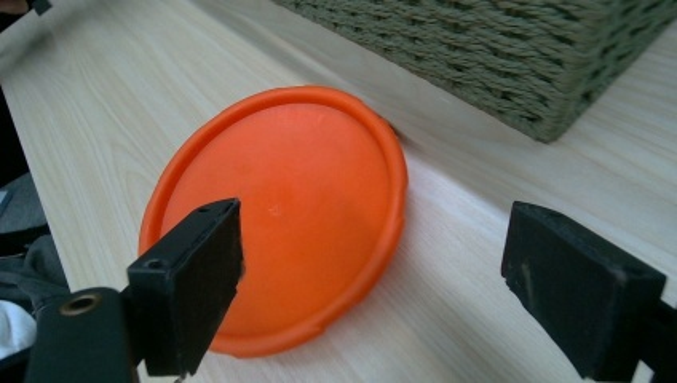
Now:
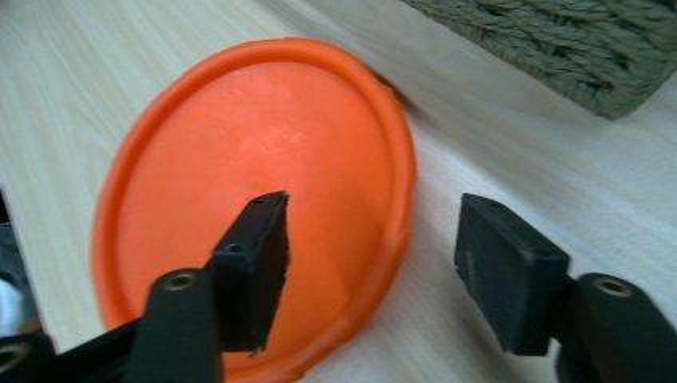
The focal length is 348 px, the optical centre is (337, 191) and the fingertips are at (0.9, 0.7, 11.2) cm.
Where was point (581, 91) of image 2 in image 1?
[524, 123]
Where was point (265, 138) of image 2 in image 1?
[286, 162]
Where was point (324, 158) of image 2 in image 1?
[335, 176]
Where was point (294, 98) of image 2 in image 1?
[310, 130]
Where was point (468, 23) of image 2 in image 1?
[442, 77]
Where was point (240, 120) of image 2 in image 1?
[265, 149]
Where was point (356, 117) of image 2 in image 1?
[361, 142]
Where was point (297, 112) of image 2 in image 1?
[313, 142]
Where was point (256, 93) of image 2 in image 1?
[279, 127]
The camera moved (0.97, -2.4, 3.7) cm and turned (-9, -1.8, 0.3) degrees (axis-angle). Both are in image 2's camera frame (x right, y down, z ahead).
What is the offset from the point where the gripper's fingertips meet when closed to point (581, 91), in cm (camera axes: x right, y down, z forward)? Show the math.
Same point in image 1: (524, 123)
Lens distortion: small
With the camera's turn undone = (524, 123) rotated by (9, 1.8, -0.3) degrees = (547, 61)
Disparity in x = 547 - 581 = -34 px
Pixels from centre = 547 - 337 = 210 px
Depth = (focal length * move right - pixels from centre * move ahead) / disparity = (348 * 0.97 - 210 * 3.7) / (-34) = (337.56 - 777) / (-34) = -439.44 / (-34) = 12.9 cm
Right of the camera = (x - centre x) * depth / focal length = (581 - 337) * 12.9 / 348 = 9.0 cm
Down from the camera = (y - centre y) * depth / focal length = (91 - 191) * 12.9 / 348 = -3.7 cm
From the fingertips = (right, down, depth) - fingertips = (9.0, -3.7, 12.9) - (0.9, 0.7, 11.2) = (8.1, -4.4, 1.7) cm
Would the fingertips close on that exact spot? no
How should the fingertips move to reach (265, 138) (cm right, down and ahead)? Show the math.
Same point in image 1: (286, 162)
Lens distortion: small
With the camera's turn undone = (286, 162) rotated by (9, 1.8, -0.3) degrees = (296, 106)
Disparity in y = 106 - 138 = -32 px
Pixels from centre = 106 - 191 = -85 px
Depth = (focal length * move down - pixels from centre * move ahead) / disparity = (348 * (-2.4) - (-85) * 3.7) / (-32) = (-835.2 - (-314.5)) / (-32) = -520.7 / (-32) = 16.3 cm
Right of the camera = (x - centre x) * depth / focal length = (265 - 337) * 16.3 / 348 = -3.4 cm
Down from the camera = (y - centre y) * depth / focal length = (138 - 191) * 16.3 / 348 = -2.5 cm
From the fingertips = (right, down, depth) - fingertips = (-3.4, -2.5, 16.3) - (0.9, 0.7, 11.2) = (-4.3, -3.2, 5.1) cm
Would the fingertips close on that exact spot? no
